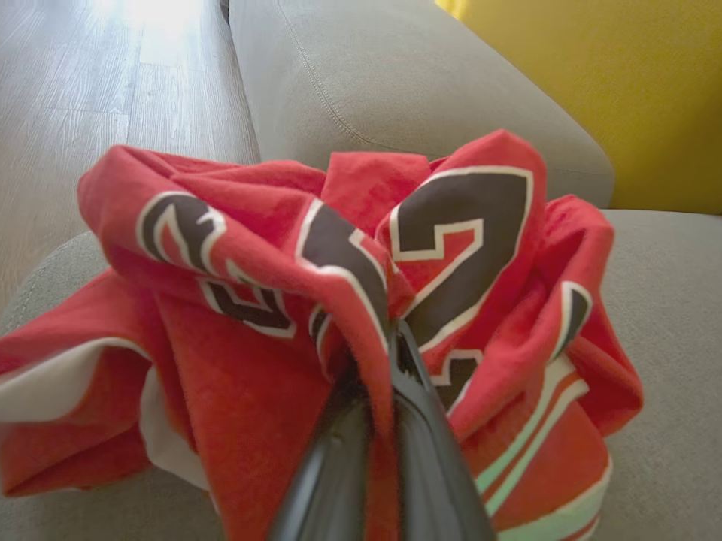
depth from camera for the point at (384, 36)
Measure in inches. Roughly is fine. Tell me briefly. About 29 inches.
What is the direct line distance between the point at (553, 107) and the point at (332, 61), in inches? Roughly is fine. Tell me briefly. My estimate is 17 inches.
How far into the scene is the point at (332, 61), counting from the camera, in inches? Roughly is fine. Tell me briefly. About 25 inches.
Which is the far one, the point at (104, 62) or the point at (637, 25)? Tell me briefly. Looks like the point at (104, 62).
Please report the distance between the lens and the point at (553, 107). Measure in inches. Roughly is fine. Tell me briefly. About 28 inches from the camera.
